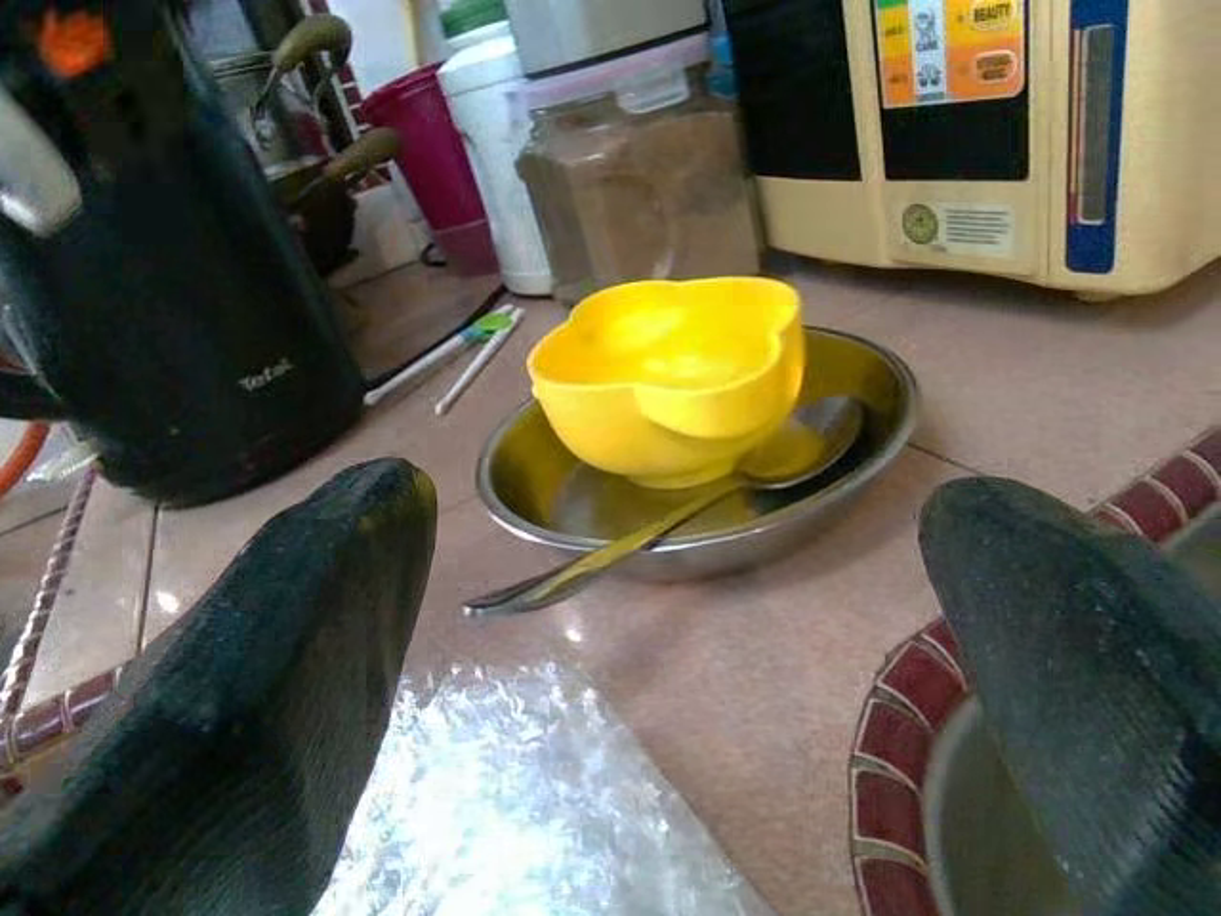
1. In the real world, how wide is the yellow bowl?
9.0 cm
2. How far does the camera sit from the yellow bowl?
24.0 cm
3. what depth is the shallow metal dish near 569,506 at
28.6 cm
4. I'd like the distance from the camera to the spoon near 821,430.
27.5 cm
